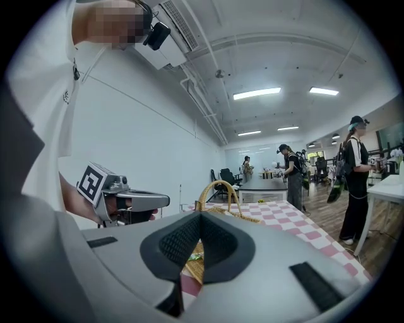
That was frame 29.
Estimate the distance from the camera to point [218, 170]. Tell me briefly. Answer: The distance between the lens and point [218, 170] is 4.61 metres.
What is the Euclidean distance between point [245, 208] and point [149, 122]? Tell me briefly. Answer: The distance from point [245, 208] to point [149, 122] is 1.62 metres.
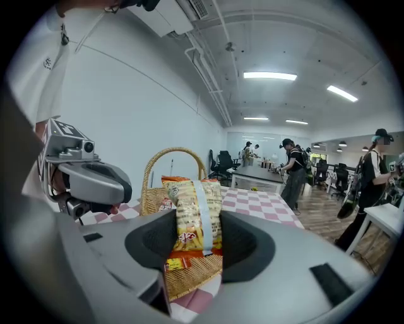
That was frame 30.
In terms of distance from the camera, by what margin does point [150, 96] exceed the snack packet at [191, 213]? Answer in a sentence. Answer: Measured from the camera, point [150, 96] sits behind the snack packet at [191, 213] by 1.03 metres.
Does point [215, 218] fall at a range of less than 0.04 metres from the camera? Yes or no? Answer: no
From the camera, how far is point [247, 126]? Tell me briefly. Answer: Point [247, 126] sits 4.76 metres from the camera.
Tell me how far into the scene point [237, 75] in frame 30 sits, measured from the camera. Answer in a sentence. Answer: Point [237, 75] in frame 30 lies at roughly 1.72 metres from the camera.
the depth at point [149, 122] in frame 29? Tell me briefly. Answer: The camera depth at point [149, 122] in frame 29 is 1.26 metres.
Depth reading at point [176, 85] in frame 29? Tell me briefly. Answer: The depth of point [176, 85] in frame 29 is 1.95 metres.
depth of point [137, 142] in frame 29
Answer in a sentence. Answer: The distance between the lens and point [137, 142] in frame 29 is 1.07 metres.
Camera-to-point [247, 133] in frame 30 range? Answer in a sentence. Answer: From where the picture was taken, point [247, 133] in frame 30 is about 4.83 metres away.
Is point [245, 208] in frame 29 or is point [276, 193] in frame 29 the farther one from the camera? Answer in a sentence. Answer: Between point [245, 208] in frame 29 and point [276, 193] in frame 29, the one lying at greater depth is point [276, 193] in frame 29.
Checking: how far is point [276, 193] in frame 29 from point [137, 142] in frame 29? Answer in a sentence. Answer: distance from point [276, 193] in frame 29 to point [137, 142] in frame 29 is roughly 2.05 metres
